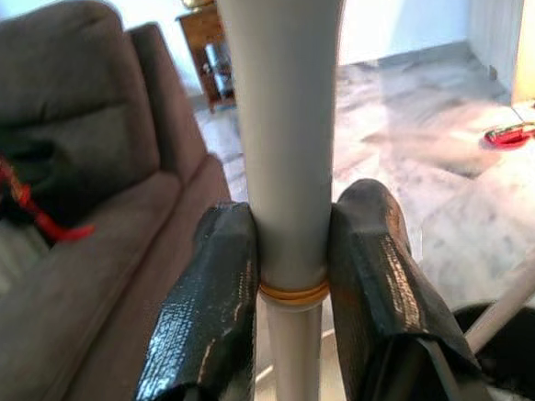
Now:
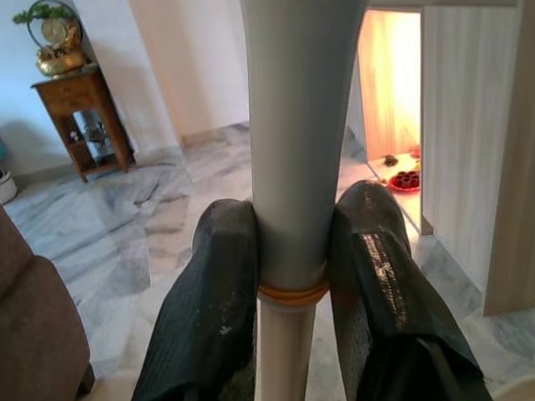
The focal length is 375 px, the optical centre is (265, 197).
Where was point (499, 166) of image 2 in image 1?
out of view
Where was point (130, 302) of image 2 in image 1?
hidden
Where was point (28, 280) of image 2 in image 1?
[204, 171]
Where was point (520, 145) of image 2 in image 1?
out of view
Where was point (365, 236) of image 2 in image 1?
on the gripper
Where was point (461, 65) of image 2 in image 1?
out of view
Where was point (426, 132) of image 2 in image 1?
out of view
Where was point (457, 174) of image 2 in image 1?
out of view
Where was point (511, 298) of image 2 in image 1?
out of view
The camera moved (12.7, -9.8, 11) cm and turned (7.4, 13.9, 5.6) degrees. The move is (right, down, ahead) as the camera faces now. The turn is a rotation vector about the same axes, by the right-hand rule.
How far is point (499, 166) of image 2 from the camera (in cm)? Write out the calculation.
Match in image 1: out of view, so can't triangulate
Estimated depth ≈ 77.0 cm
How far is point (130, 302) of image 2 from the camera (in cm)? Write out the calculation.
Match in image 1: hidden, so can't triangulate
Estimated depth ≈ 130.6 cm
